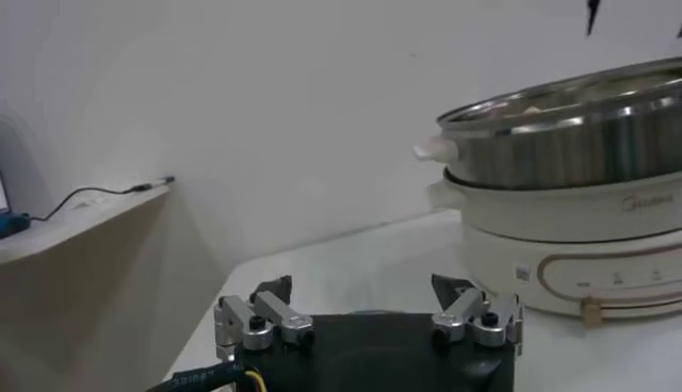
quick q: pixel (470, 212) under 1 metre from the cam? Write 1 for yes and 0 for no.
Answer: 1
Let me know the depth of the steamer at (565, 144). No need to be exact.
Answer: Around 0.30 metres
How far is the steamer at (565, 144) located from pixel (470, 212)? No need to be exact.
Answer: Around 0.14 metres
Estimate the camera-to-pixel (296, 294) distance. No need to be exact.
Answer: Around 0.56 metres
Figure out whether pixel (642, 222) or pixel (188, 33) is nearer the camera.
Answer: Pixel (642, 222)
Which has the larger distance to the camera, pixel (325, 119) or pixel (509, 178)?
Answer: Pixel (325, 119)
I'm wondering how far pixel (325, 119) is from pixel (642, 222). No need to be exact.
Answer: Around 0.54 metres
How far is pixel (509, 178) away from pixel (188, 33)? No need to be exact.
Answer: Around 0.64 metres
